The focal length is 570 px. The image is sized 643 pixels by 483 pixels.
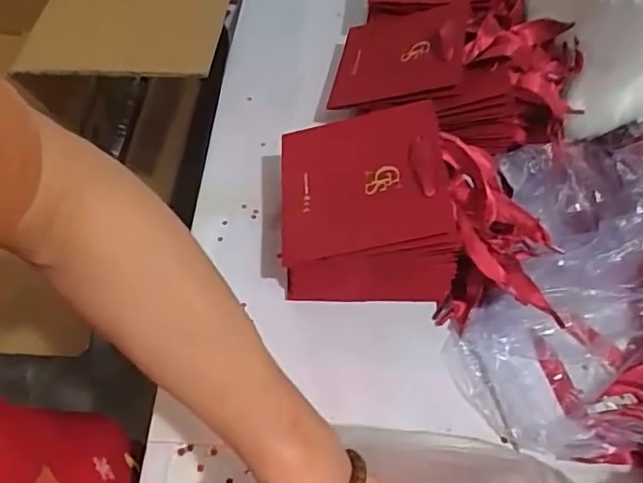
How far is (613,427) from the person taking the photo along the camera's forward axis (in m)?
0.445

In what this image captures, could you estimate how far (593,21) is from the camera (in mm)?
555

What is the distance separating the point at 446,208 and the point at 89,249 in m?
0.279

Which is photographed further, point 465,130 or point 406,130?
point 465,130

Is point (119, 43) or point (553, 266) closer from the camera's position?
point (553, 266)

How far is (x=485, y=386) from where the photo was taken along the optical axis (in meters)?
0.468

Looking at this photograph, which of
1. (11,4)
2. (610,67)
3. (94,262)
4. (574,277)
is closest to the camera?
(94,262)

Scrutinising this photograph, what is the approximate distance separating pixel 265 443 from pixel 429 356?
0.815ft

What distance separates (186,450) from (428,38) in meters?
0.461

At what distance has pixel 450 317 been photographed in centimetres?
50.4

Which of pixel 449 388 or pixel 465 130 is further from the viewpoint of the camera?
pixel 465 130

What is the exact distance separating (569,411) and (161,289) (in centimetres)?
36.2

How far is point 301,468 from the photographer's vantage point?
26.7 centimetres

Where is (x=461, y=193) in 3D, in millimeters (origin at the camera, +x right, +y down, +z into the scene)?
(114, -40, 468)

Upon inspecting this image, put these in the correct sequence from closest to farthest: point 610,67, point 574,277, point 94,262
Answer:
point 94,262, point 574,277, point 610,67

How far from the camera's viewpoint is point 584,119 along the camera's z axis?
596 millimetres

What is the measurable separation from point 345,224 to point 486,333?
151mm

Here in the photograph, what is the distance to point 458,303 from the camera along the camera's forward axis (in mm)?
500

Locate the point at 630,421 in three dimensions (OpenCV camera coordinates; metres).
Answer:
(0.244, 0.142, 0.450)

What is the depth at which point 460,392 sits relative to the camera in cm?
46.5

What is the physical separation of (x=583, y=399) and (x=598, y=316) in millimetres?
72

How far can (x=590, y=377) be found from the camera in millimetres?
487

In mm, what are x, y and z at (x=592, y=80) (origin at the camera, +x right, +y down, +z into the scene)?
(276, -164, 582)
